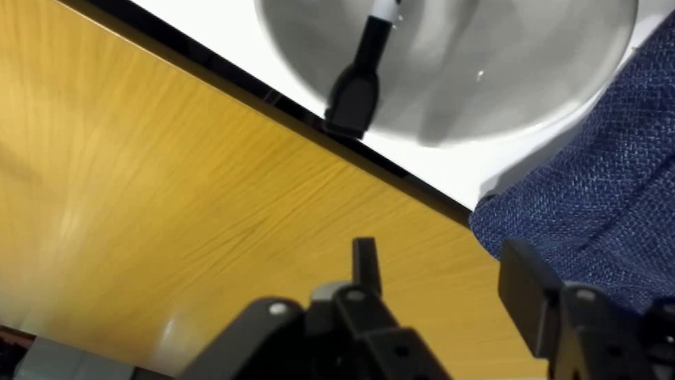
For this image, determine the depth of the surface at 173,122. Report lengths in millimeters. Maybe 421 mm.
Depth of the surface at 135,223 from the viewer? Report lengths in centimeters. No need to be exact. It's roughly 65 cm from the lens.
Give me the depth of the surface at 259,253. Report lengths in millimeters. Around 639 mm.
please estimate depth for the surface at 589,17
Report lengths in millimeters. It's roughly 173 mm from the lens.
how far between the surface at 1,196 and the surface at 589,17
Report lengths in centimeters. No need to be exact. I get 74 cm.
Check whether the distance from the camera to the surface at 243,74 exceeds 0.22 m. Yes
